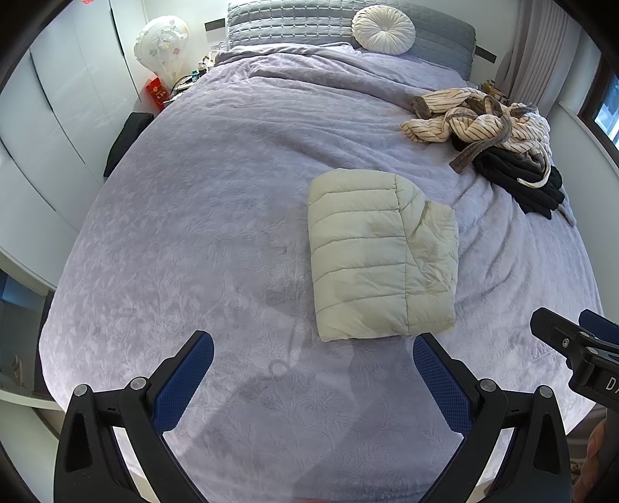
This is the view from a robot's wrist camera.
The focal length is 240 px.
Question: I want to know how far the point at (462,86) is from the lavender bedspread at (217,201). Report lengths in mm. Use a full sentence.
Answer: A string stretched from the point at (462,86) to the lavender bedspread at (217,201) would measure 1473mm.

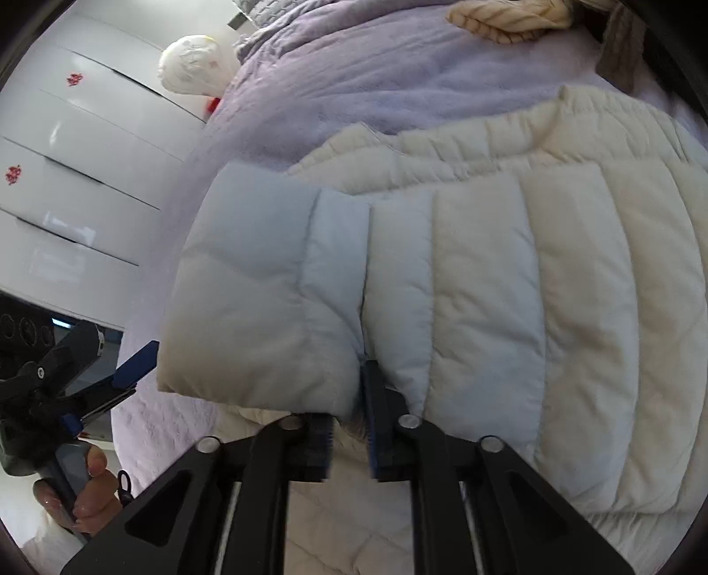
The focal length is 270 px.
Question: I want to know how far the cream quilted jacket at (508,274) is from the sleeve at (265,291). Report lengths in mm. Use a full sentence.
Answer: A string stretched from the cream quilted jacket at (508,274) to the sleeve at (265,291) would measure 106mm.

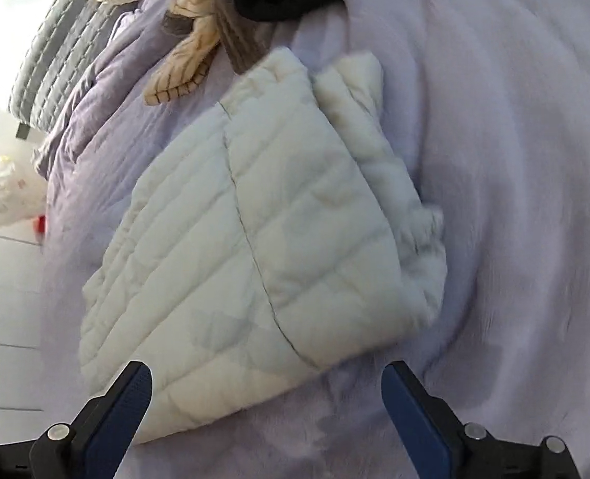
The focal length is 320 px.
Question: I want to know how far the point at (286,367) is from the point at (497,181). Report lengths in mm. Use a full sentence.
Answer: A string stretched from the point at (286,367) to the point at (497,181) would measure 155mm.

